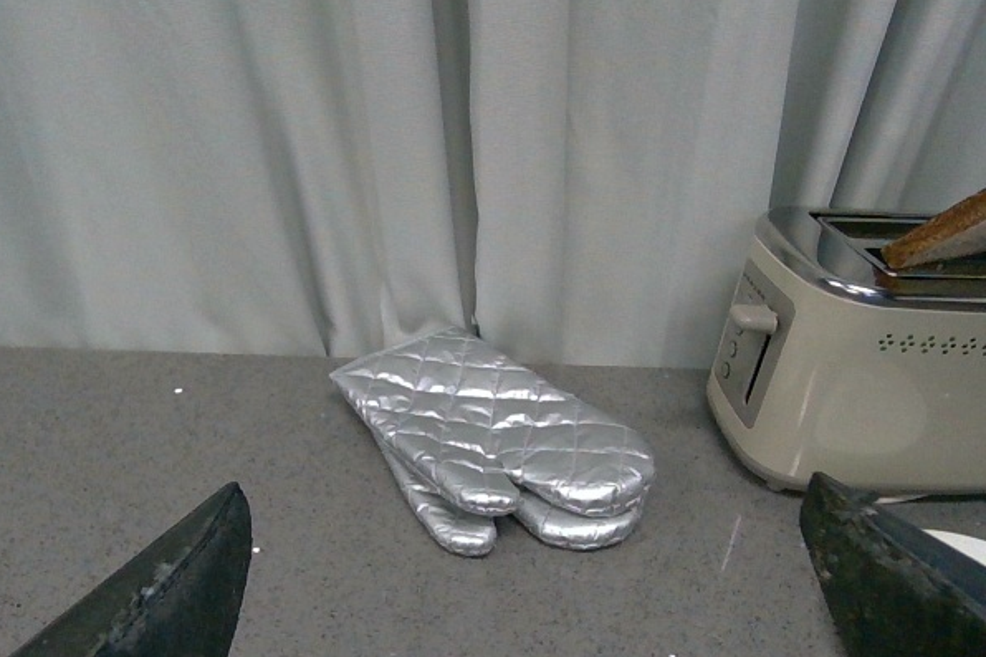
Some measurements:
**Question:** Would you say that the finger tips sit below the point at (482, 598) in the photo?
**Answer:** no

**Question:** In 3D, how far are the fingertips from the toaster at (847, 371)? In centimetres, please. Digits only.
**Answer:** 43.7

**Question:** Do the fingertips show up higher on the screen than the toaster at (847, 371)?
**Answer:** no

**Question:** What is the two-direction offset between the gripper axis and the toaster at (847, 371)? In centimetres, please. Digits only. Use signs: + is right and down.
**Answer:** [26.0, 15.6]

